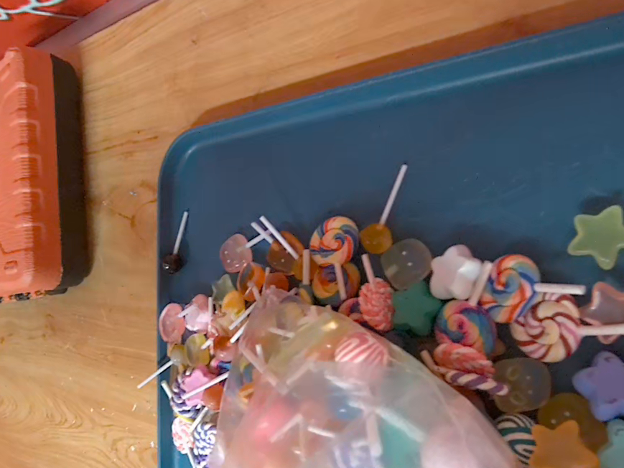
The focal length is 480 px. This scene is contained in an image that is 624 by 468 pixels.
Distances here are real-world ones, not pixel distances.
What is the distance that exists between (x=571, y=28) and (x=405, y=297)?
12.0 cm

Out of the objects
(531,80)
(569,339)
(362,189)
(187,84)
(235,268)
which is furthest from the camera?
(187,84)

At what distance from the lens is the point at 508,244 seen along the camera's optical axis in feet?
0.715

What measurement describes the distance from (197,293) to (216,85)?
0.133 metres

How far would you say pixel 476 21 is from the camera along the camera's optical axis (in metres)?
0.240

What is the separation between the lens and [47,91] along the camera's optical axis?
0.400 meters

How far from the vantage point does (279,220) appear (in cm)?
29.1

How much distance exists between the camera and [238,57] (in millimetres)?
325

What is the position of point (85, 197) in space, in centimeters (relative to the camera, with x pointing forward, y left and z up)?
(42.2, 20.4, 2.9)

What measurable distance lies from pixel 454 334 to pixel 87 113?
36.5 centimetres

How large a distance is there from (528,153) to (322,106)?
0.361ft

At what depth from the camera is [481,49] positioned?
0.781ft

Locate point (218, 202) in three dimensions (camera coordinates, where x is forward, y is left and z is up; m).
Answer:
(0.322, 0.064, 0.018)

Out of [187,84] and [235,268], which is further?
[187,84]

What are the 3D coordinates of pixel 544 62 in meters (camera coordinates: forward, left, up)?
(0.217, -0.095, 0.065)

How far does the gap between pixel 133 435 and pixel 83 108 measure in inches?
10.66

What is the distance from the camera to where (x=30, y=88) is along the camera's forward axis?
390mm

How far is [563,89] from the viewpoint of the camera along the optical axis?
21.3 centimetres

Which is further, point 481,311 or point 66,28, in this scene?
point 66,28

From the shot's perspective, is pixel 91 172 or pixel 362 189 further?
pixel 91 172

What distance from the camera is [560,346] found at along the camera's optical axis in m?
0.195

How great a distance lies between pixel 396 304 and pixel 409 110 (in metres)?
0.090

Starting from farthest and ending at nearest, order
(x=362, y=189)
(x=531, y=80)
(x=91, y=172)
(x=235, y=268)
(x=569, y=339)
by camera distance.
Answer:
(x=91, y=172), (x=235, y=268), (x=362, y=189), (x=531, y=80), (x=569, y=339)
